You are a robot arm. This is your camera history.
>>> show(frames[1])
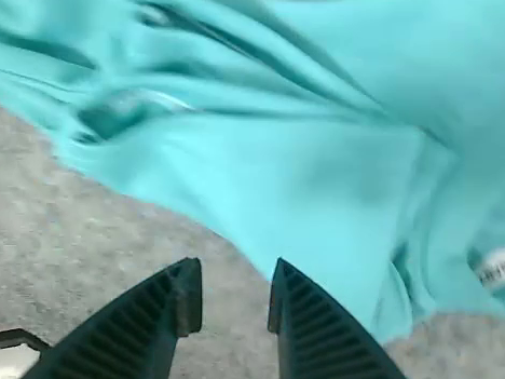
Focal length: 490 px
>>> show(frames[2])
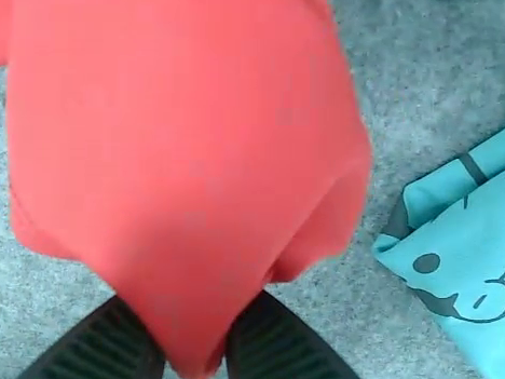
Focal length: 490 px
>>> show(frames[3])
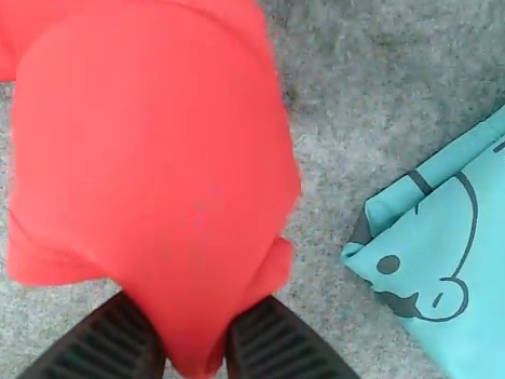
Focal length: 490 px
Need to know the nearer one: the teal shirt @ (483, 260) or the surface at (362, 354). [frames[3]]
The teal shirt @ (483, 260)
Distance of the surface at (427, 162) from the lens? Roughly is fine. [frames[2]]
0.22m
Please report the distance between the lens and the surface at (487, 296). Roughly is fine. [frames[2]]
0.22m
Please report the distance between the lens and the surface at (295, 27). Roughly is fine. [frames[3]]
0.23m
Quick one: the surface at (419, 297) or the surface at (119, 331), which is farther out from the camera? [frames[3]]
The surface at (419, 297)
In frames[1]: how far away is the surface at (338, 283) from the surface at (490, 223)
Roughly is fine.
0.06m
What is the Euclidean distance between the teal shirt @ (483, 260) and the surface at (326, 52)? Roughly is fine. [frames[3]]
0.12m
